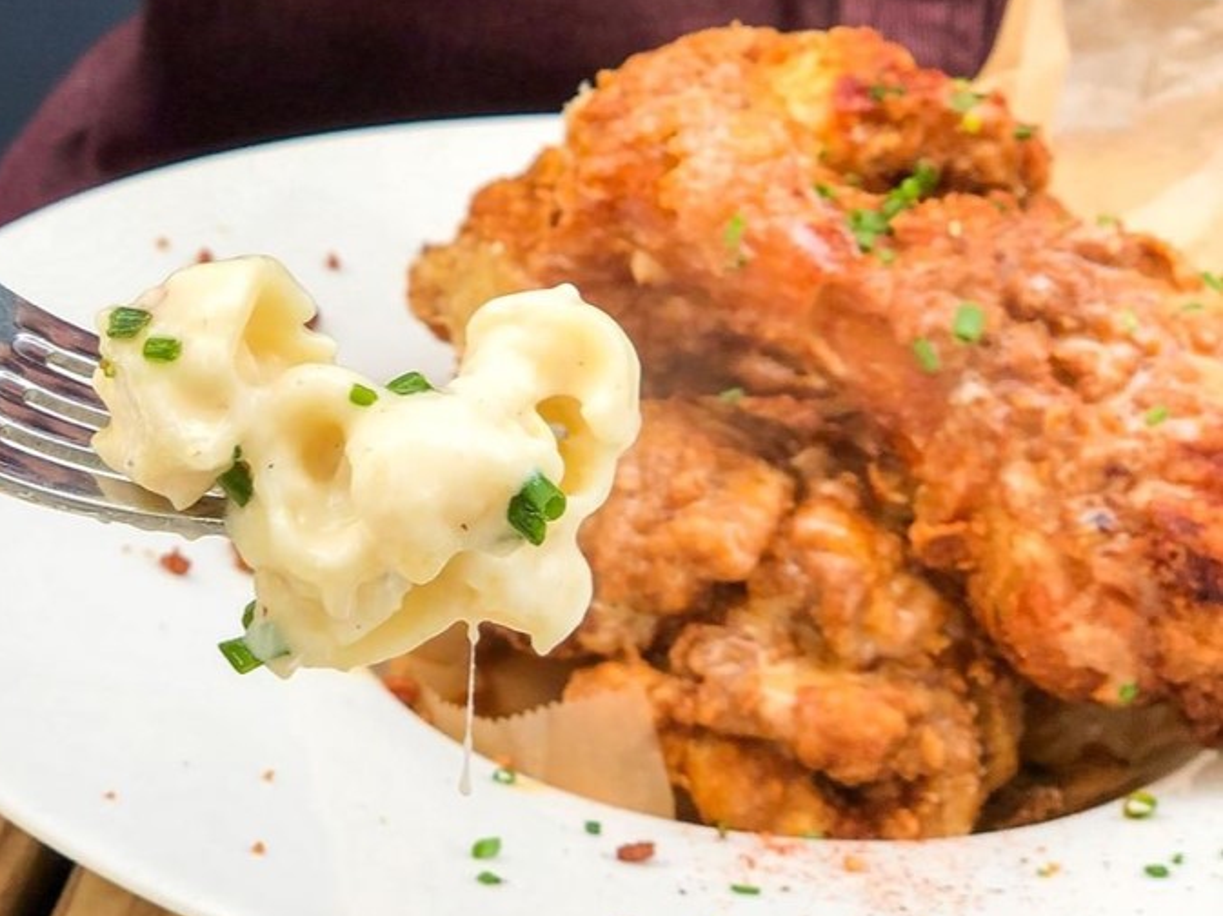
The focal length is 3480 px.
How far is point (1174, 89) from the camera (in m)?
0.605
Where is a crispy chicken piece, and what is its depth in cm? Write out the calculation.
Location: (789, 642)
Edge pixels: (624, 473), (971, 826)
Span in the image = √((971 − 624)² + (826 − 473)²) = 495 px
Actual span ≈ 7.2 cm
Depth = focal length × actual span / span in the image = 3480 × 7.2 / 495 = 50.6 cm
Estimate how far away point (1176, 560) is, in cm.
48.4
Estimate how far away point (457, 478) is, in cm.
37.4
